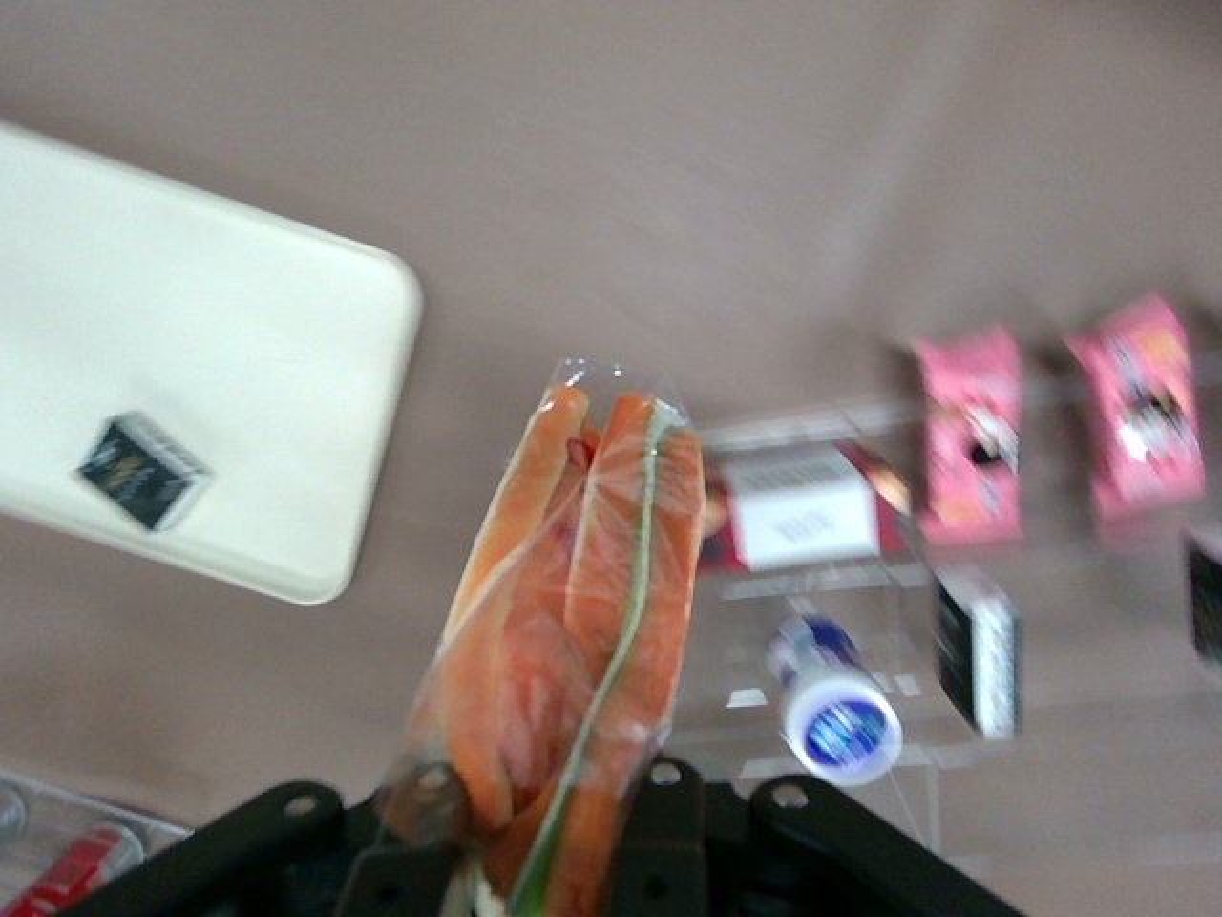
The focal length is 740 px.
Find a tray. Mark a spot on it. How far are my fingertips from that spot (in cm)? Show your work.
Where the fingertips would meet: pixel (573, 712), depth: about 15.5 cm
Tray: pixel (256, 333), depth: about 51.8 cm
Forward = object depth - fingertip depth = 51.8 - 15.5 = 36.3 cm
Right of the fingertips: about -24.7 cm
Down from the fingertips: about -14.3 cm
Distance = sqrt(forward^2 + right^2 + down^2) = sqrt(36.3^2 + (-24.7)^2 + (-14.3)^2) = 46.2 cm
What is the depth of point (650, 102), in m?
0.475
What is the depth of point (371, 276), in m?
0.505
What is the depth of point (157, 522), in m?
0.521
